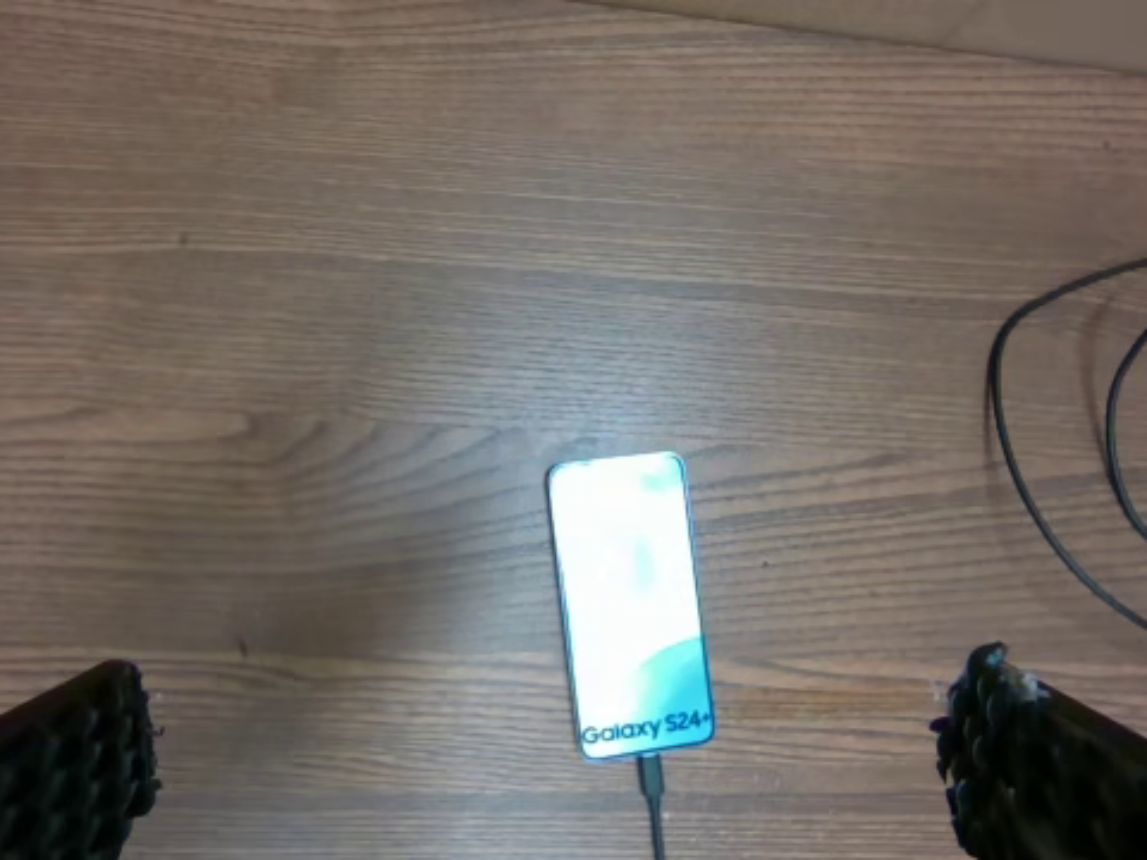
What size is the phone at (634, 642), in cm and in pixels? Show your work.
Actual size ≈ 15.6 cm
Edge pixels: (614, 459), (647, 751)
Size in pixels = √((647 - 614)² + (751 - 459)²) = 294 px
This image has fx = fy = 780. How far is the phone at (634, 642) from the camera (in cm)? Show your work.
Distance from the camera = focal length · actual size / size in pixels = 780 · 15.6 / 294 = 41.4 cm
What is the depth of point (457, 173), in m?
0.435
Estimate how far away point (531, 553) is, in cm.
42.1
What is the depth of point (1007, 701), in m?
0.083
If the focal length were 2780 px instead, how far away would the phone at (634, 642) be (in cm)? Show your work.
Distance from the camera = focal length · actual size / size in pixels = 2780 · 15.6 / 294 = 147.5 cm
